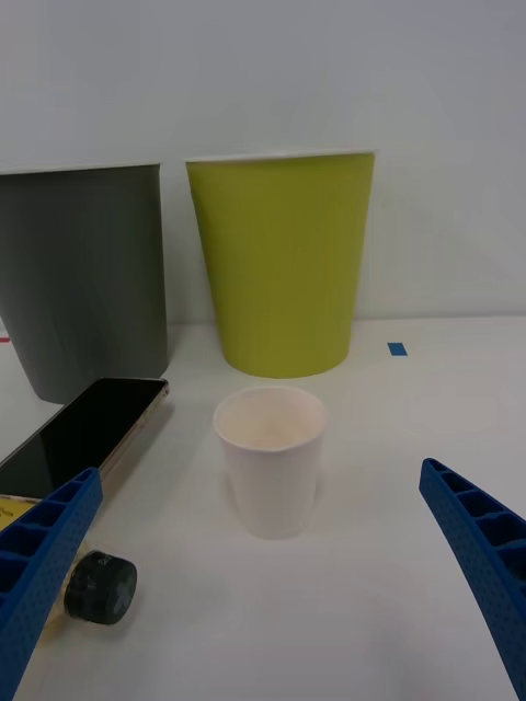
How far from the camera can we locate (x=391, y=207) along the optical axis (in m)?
0.555

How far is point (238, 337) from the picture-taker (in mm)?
475

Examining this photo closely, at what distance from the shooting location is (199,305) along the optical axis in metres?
0.631

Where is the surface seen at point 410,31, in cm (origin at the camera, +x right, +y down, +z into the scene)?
(16.4, -35.4, 47.0)

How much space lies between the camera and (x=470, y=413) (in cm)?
39.8

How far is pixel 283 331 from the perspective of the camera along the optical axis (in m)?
0.449

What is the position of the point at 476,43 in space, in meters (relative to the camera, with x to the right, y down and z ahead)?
(0.238, -0.342, 0.472)

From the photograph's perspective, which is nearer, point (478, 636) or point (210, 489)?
point (478, 636)

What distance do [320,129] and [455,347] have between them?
31.2 centimetres

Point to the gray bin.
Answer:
[88, 274]

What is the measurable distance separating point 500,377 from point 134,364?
1.278 ft

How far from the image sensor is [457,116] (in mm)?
503

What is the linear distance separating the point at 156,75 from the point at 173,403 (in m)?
0.386

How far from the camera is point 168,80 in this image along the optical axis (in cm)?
50.3

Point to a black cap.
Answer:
[99, 587]

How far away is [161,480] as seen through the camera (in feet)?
1.111

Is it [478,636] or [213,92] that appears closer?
[478,636]

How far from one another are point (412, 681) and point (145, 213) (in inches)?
15.81

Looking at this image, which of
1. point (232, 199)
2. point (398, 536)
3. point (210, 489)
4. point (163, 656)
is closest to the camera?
point (163, 656)
